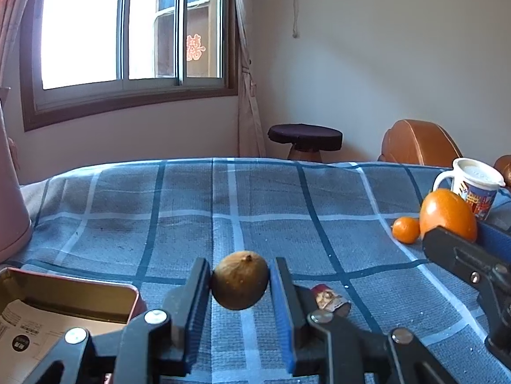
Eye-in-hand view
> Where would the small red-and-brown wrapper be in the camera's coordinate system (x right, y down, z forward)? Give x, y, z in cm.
(6.6, 7.6, 18.1)
